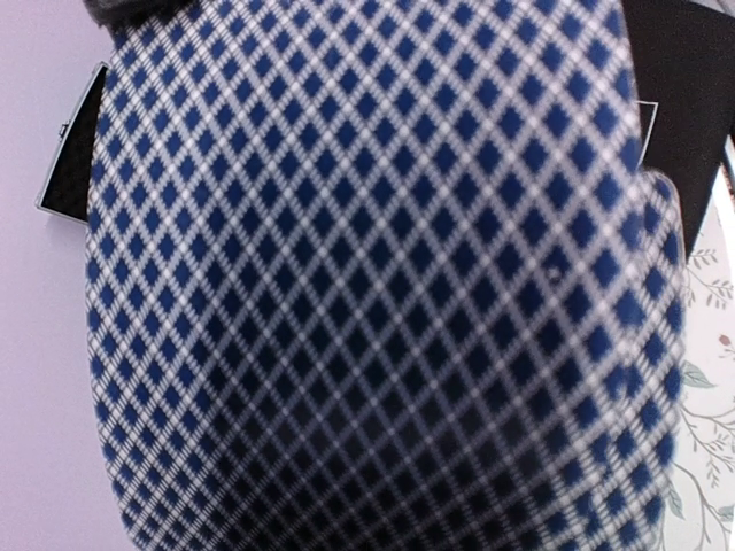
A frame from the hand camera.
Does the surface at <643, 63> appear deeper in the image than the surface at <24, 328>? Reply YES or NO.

NO

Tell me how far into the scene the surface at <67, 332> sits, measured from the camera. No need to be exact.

17 inches

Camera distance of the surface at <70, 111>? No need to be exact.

18 inches

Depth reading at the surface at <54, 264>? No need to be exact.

17 inches

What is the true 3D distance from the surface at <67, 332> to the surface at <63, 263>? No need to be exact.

4 inches

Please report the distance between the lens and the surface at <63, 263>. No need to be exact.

18 inches

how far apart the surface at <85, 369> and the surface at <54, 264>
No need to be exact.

6 inches

